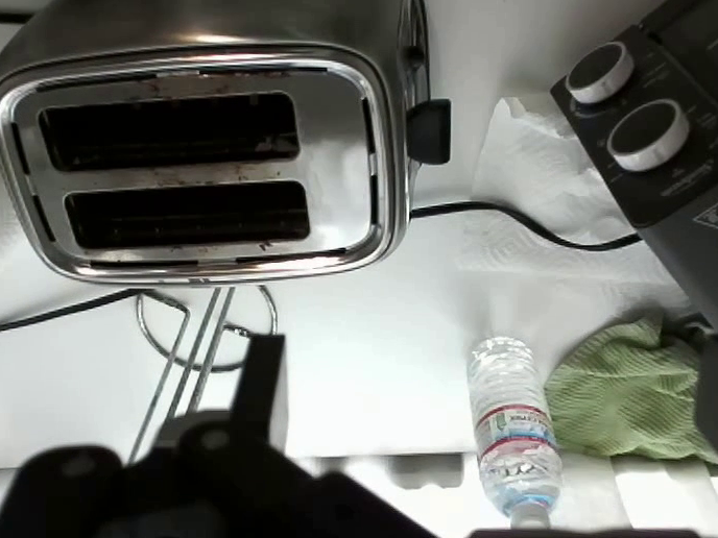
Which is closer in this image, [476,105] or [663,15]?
[663,15]

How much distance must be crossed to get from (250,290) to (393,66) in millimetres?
314

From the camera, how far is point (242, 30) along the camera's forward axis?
38.4cm

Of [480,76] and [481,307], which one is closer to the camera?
[480,76]

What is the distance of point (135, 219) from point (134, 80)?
91 mm

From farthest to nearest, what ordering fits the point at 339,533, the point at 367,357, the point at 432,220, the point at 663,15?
the point at 367,357 → the point at 432,220 → the point at 663,15 → the point at 339,533

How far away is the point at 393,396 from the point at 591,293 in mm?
205

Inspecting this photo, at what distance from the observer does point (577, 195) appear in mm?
600

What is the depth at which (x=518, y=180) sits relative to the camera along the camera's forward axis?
23.43 inches

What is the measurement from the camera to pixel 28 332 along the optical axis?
70.3 cm

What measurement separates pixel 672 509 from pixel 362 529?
27.34 inches

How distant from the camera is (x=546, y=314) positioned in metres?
0.666

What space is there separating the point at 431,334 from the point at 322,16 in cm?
35.1

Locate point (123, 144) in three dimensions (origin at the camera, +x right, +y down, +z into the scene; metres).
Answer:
(-0.132, -0.070, 0.430)

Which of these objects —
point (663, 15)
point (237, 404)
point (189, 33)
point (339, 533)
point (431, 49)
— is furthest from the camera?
point (431, 49)

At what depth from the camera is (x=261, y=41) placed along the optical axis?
1.236 ft

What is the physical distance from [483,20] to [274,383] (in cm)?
46.5

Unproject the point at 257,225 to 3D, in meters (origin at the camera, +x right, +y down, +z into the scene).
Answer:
(-0.059, -0.025, 0.443)

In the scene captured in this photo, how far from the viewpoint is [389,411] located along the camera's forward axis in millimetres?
734

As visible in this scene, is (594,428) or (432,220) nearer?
(432,220)

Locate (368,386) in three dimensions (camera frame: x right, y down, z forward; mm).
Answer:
(9, 111, 718)

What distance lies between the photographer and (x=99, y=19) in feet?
1.394

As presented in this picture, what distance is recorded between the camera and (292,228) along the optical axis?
1.444ft
